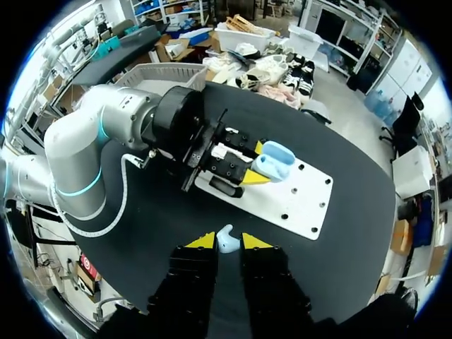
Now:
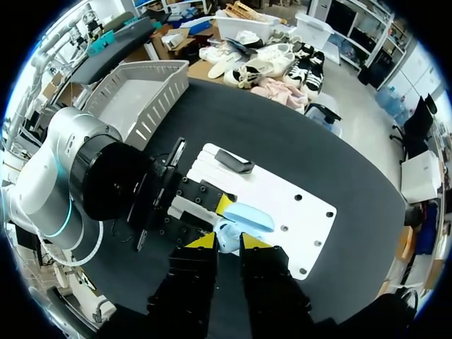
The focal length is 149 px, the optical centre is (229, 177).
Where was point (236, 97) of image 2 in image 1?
[244, 96]
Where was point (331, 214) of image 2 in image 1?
[329, 181]
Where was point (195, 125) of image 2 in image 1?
[214, 115]
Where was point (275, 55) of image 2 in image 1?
[271, 65]
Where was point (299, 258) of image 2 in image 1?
[309, 217]
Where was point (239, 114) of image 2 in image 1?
[249, 108]
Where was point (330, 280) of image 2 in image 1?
[338, 242]
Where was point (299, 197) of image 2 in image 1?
[302, 166]
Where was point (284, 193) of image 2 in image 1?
hidden
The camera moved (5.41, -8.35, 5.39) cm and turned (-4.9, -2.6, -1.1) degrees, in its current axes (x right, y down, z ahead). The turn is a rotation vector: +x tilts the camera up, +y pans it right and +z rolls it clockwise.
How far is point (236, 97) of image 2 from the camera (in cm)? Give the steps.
Match in image 1: (244, 96)
Lens distortion: too large to triangulate
Estimated depth ≈ 32.1 cm
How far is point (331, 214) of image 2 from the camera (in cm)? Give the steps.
Match in image 1: (329, 181)
Lens distortion: too large to triangulate
Estimated depth ≈ 23.3 cm
